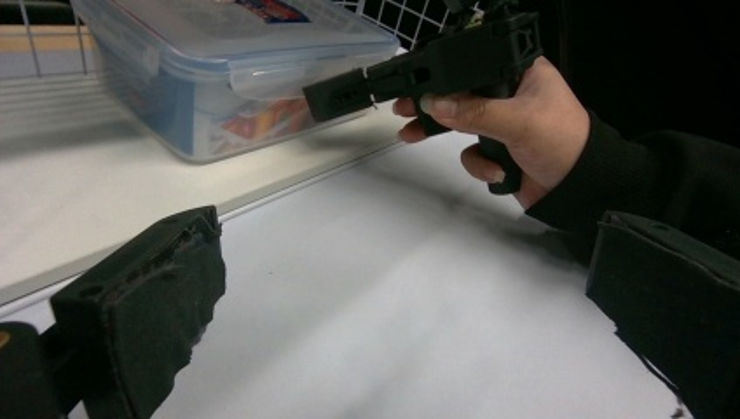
Q: How far back from the lens is pixel 191,135 (cm)?
A: approx. 21.3 centimeters
Q: Could you estimate how far pixel 541,384 is from the camera (cm)?
A: approx. 19.7 centimeters
Q: Which sits in front relative to the camera, pixel 503,42 or pixel 562,261?
A: pixel 503,42
Q: How far away does pixel 651,178 sit from the point where this was shot (cm)?
A: approx. 22.9 centimeters
